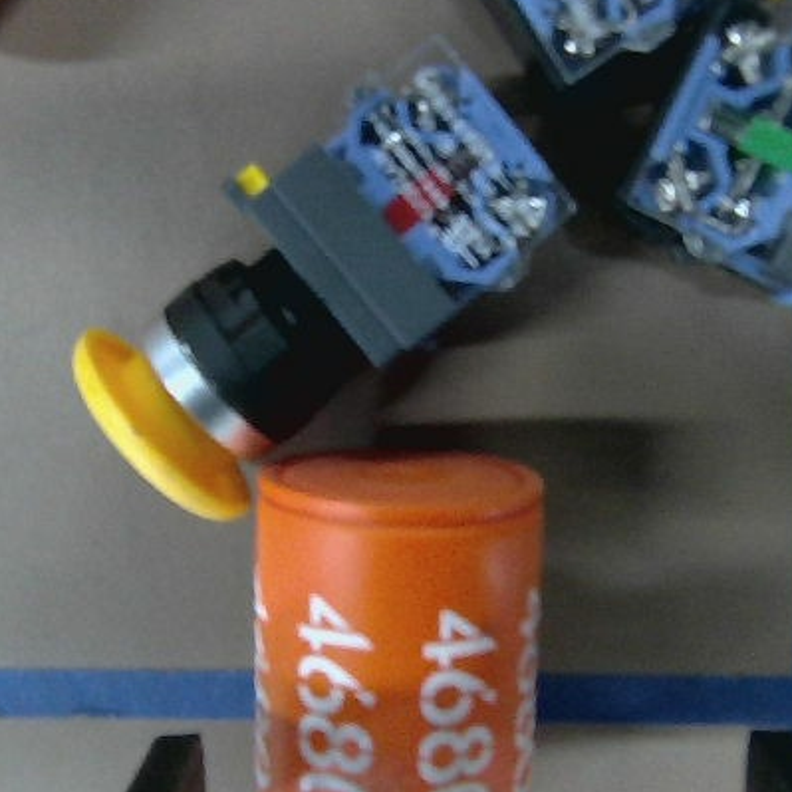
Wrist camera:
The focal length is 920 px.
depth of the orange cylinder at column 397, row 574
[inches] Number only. 5.1
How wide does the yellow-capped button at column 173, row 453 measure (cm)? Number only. 1.1
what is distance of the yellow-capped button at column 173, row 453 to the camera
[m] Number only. 0.141
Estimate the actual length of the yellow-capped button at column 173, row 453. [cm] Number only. 3.6
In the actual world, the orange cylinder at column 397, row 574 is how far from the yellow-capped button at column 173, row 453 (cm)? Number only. 4.0
